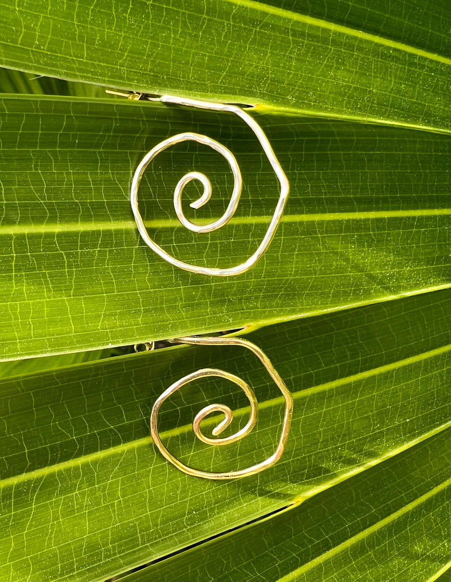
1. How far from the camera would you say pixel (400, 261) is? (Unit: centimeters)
21.4
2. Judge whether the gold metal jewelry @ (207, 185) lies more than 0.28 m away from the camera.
no
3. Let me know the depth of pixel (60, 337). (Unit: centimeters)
17.1
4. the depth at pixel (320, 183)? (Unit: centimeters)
19.9
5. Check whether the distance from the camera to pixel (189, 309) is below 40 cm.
yes
